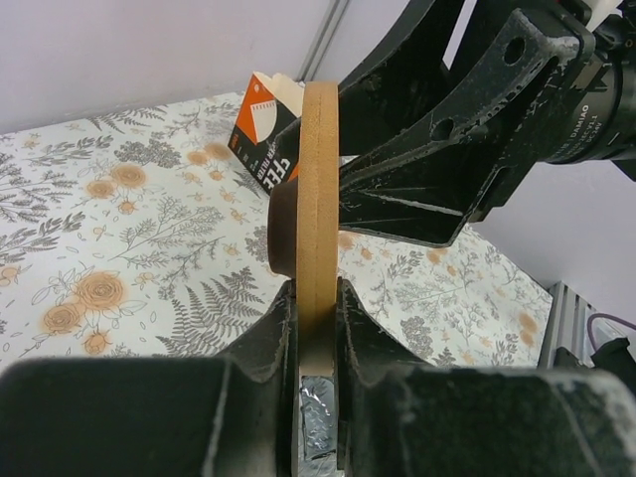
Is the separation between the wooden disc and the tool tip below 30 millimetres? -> no
